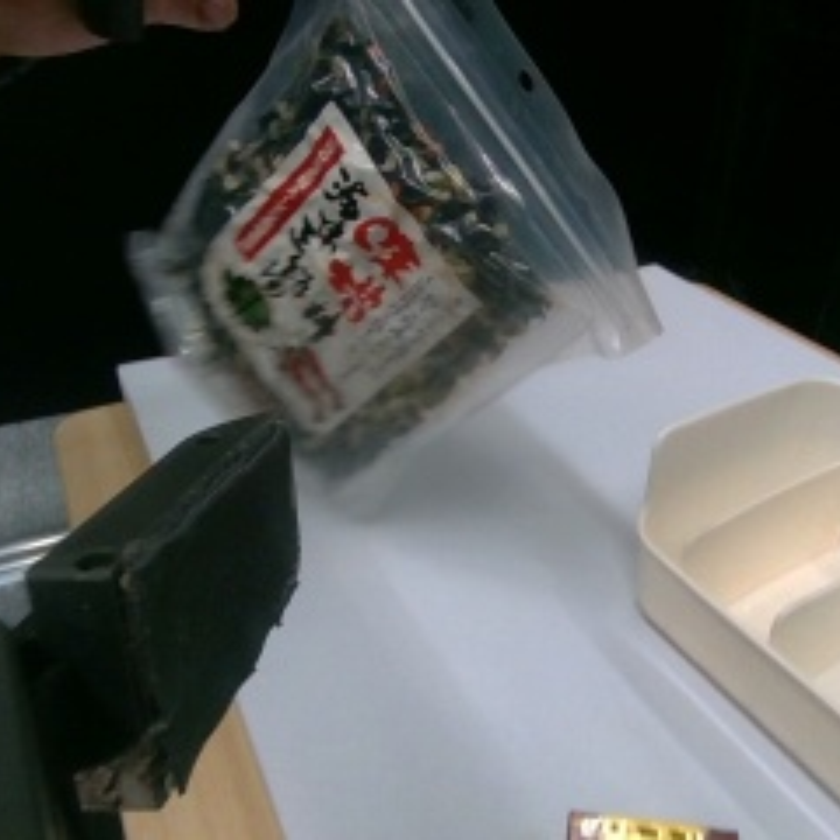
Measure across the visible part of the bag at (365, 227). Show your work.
Real size ≈ 17.2 cm
Opposite edges: (271, 61), (468, 408)
Apparent size = √((468 − 271)² + (408 − 61)²) = 399 px
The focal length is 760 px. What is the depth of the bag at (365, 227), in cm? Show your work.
Depth = focal length × real size / apparent size = 760 × 17.2 / 399 = 32.8 cm
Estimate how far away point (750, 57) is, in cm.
142.1
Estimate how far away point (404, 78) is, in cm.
29.1
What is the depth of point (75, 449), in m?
0.466
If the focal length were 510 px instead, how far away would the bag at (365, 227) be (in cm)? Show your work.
Depth = focal length × real size / apparent size = 510 × 17.2 / 399 = 22.0 cm
